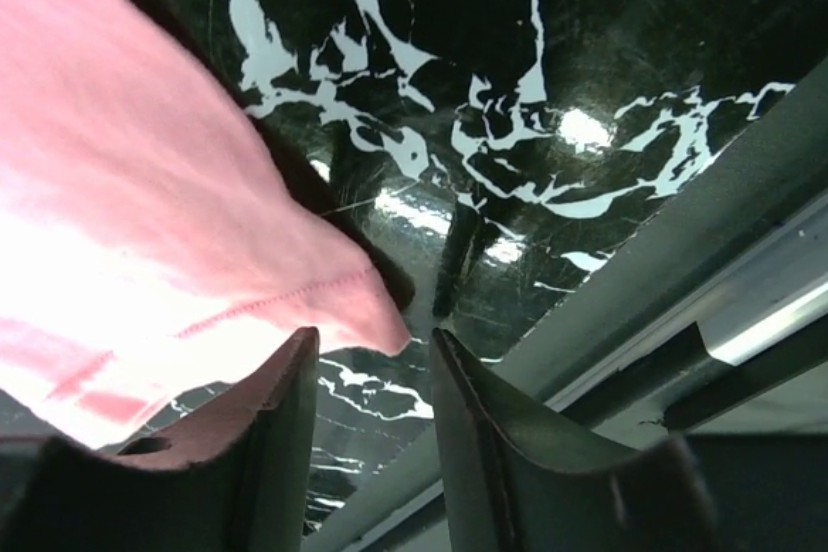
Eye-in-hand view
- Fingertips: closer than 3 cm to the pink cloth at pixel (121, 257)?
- no
